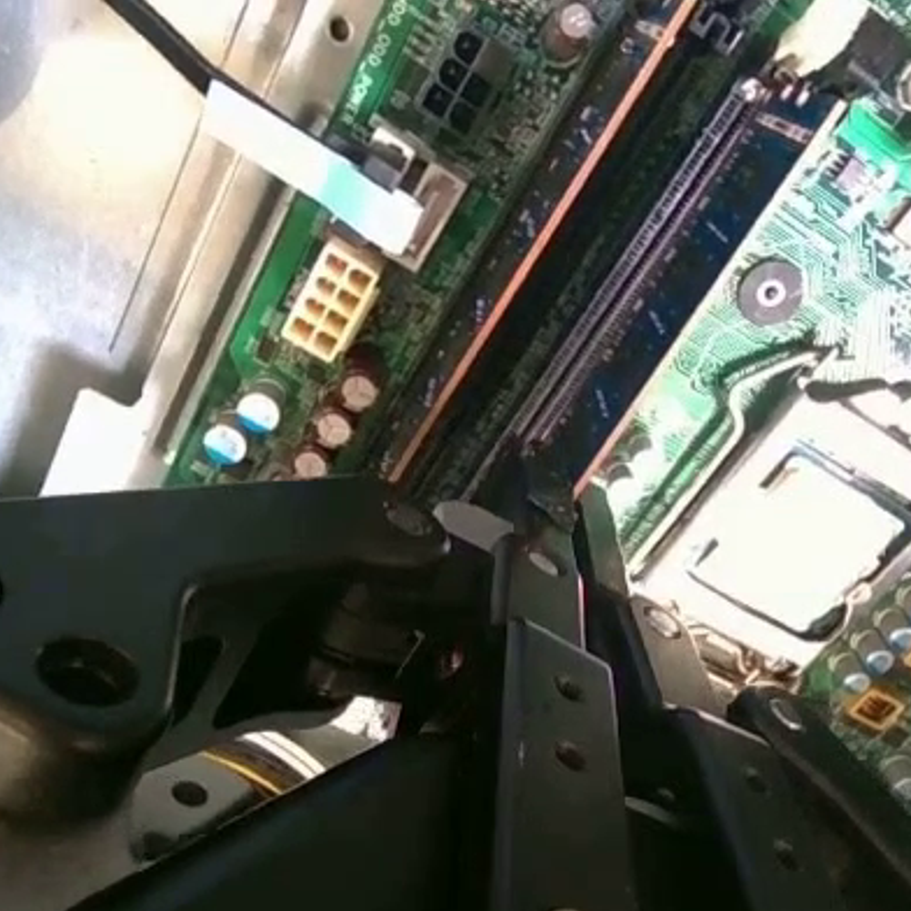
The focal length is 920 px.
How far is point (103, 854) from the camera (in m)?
0.07
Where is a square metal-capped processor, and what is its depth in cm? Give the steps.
Position in the image: (821, 507)
Edge pixels: (705, 624), (894, 435)
Size in pixels = √((894 - 705)² + (624 - 435)²) = 267 px
True size ≈ 5.5 cm
Depth = focal length × true size / size in pixels = 920 × 5.5 / 267 = 19.0 cm
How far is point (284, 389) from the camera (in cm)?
17.1
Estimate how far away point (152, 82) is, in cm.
16.2
